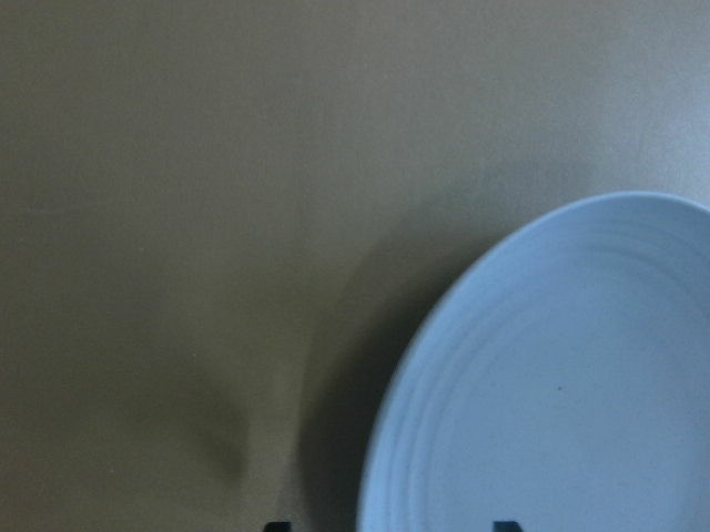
From where the camera sits, does the spot at pixel <73, 218> lie nearer than the spot at pixel <553, 133>? Answer yes or no. -> yes
